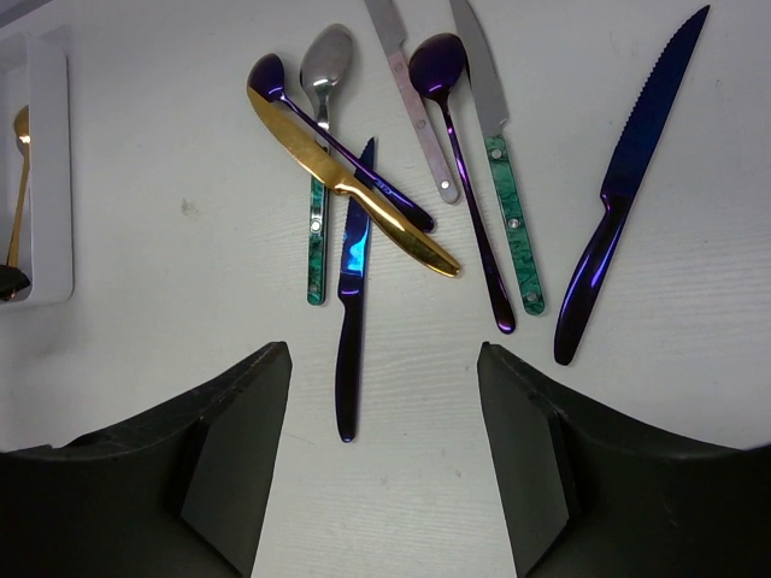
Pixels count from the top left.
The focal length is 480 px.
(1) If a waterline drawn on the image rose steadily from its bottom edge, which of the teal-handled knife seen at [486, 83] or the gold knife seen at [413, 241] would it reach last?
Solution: the teal-handled knife
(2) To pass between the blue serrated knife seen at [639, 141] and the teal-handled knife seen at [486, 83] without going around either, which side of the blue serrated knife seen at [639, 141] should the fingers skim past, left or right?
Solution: left
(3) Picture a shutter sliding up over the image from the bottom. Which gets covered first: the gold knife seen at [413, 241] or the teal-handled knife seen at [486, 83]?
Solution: the gold knife
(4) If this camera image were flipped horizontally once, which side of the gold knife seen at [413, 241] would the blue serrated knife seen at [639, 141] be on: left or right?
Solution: left
